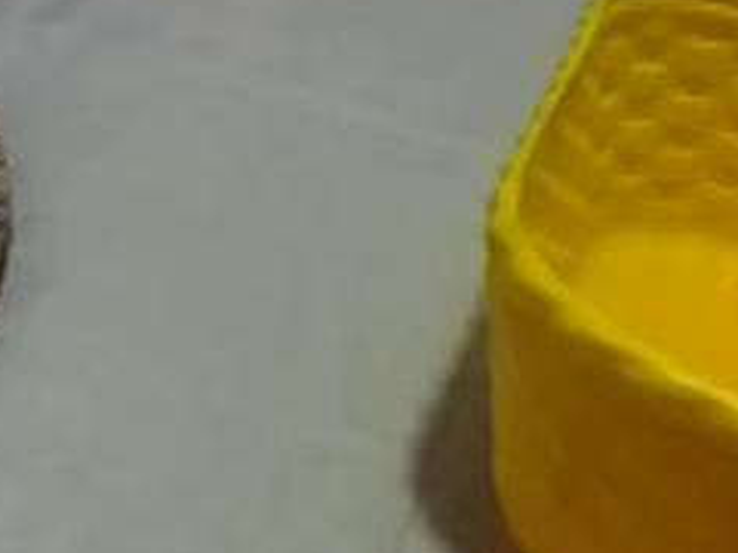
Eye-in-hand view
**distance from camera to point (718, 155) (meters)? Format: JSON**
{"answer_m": 0.415}

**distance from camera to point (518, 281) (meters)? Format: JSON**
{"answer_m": 0.248}

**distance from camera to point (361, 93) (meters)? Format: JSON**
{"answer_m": 0.485}

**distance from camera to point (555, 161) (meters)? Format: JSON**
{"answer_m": 0.348}

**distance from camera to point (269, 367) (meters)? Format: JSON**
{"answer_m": 0.361}

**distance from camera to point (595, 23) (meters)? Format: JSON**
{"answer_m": 0.333}

